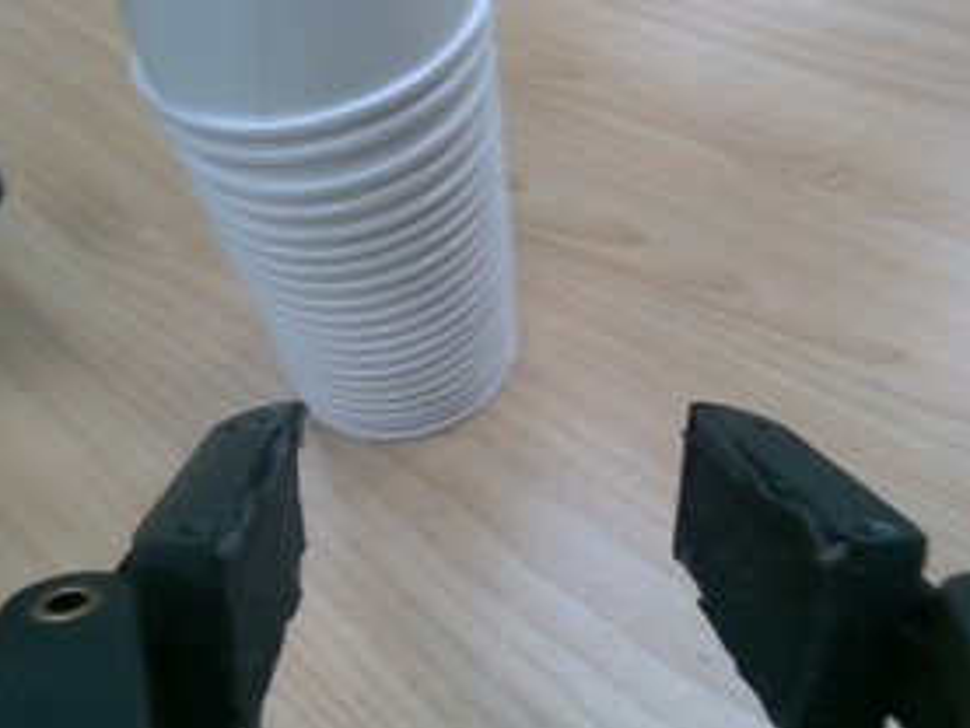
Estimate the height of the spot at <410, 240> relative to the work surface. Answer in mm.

75 millimetres

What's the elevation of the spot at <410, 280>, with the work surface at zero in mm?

63 millimetres

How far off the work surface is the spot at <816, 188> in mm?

0 millimetres

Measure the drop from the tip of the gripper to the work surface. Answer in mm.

90 millimetres

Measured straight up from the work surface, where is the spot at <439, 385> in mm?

22 millimetres

